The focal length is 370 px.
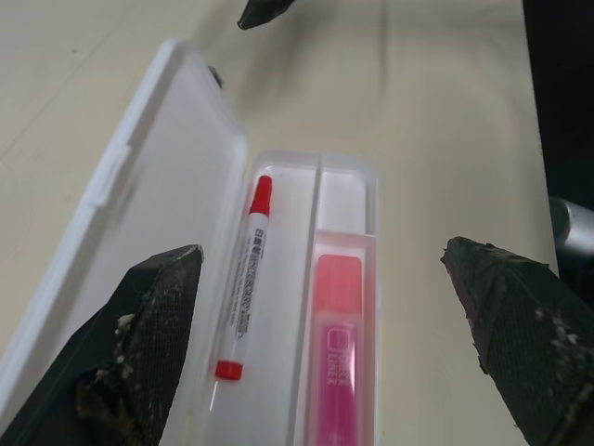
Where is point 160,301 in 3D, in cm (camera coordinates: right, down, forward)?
(-2.7, 1.5, 7.3)

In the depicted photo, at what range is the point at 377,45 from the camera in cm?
32.4

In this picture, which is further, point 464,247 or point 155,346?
point 464,247

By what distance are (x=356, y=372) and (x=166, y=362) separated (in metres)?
0.129

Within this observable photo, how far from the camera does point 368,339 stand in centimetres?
19.3

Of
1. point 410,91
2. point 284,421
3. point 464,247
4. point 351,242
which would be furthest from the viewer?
point 410,91

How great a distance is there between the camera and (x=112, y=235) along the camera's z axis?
14.1 centimetres

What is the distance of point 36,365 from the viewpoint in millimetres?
108

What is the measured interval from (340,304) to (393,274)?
44 mm

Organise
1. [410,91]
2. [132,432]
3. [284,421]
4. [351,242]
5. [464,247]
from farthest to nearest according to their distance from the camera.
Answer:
[410,91], [351,242], [284,421], [464,247], [132,432]

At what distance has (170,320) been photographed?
0.078 meters

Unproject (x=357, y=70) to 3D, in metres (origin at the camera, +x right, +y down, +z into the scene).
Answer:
(0.051, -0.131, 0.308)

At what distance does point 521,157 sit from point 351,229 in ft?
0.479

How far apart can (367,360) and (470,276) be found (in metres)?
0.115

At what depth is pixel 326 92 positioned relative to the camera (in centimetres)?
29.5

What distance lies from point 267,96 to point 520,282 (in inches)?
10.13

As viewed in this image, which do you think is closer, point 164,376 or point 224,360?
point 164,376

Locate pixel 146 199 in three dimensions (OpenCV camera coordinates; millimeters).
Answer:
(-66, -11, 160)

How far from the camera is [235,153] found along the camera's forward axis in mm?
234

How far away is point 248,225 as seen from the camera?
0.221 metres

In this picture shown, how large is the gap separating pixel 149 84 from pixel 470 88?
0.255 m

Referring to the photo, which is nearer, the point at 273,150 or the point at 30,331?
the point at 30,331

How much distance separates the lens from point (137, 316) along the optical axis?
0.065m
